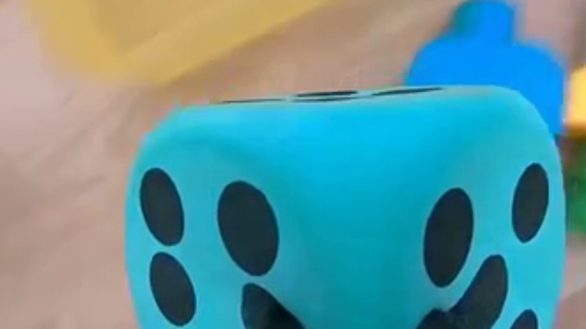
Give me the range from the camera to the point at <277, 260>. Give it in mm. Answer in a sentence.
Along the camera's viewing axis, the point at <277, 260> is 99 millimeters out.

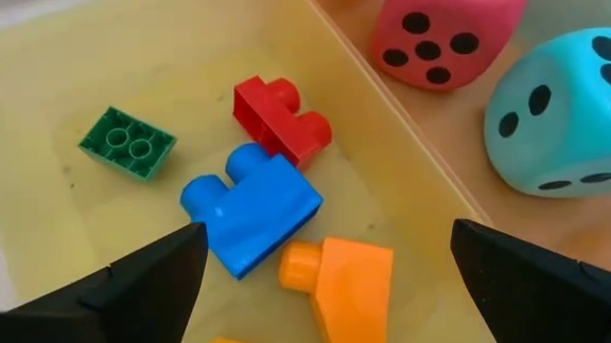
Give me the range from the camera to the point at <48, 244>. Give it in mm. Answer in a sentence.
Along the camera's viewing axis, the point at <48, 244> is 194 millimeters out.

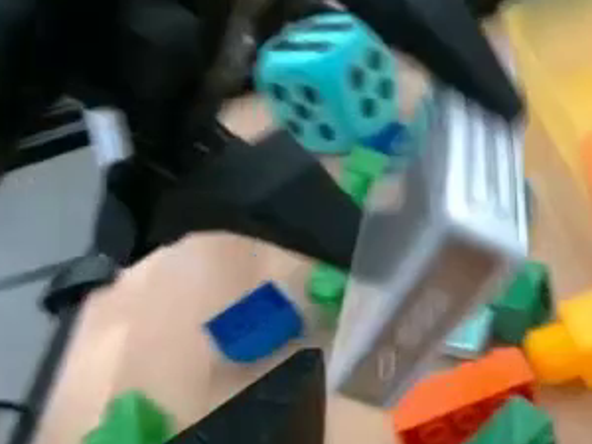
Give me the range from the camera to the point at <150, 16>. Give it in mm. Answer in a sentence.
Along the camera's viewing axis, the point at <150, 16> is 173 millimeters out.

